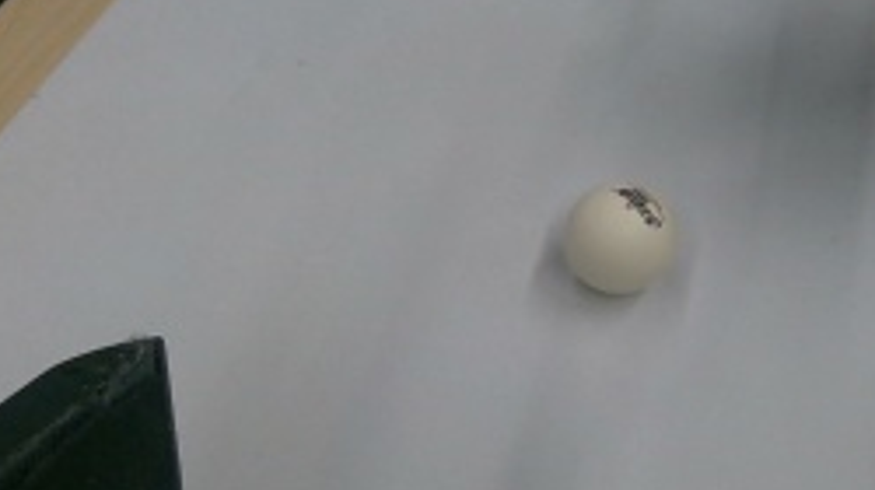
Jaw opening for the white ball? 3.8 cm
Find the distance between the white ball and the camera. 26.1 cm
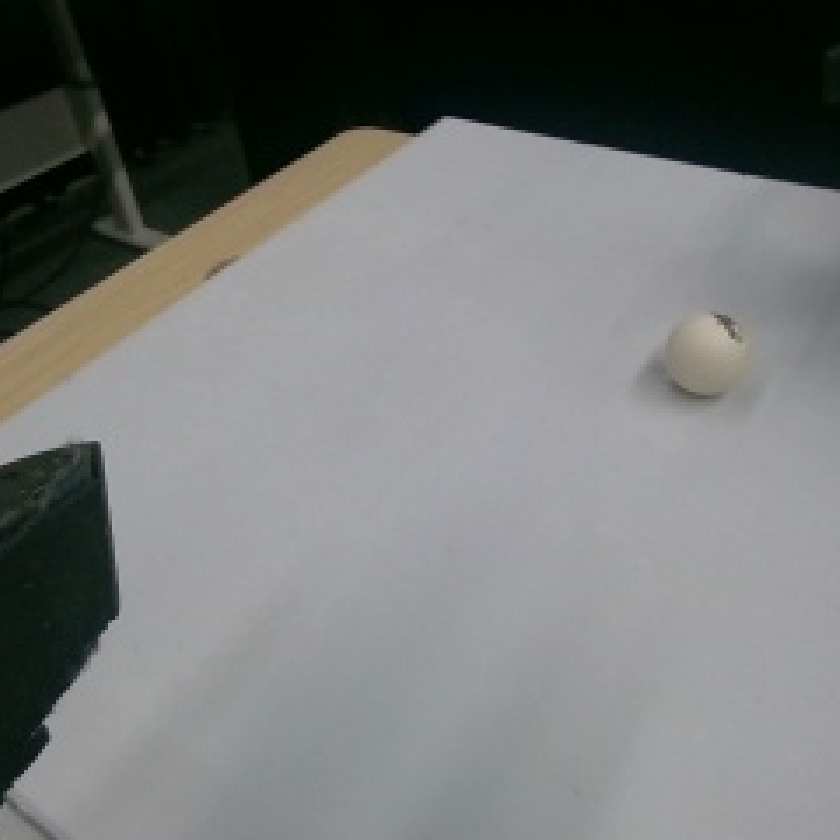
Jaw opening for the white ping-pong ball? 3.8 cm
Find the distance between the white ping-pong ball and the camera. 35.4 cm
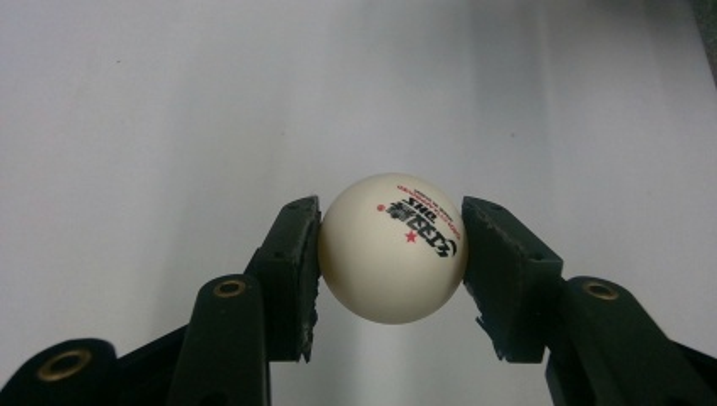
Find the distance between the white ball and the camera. 7.1 cm
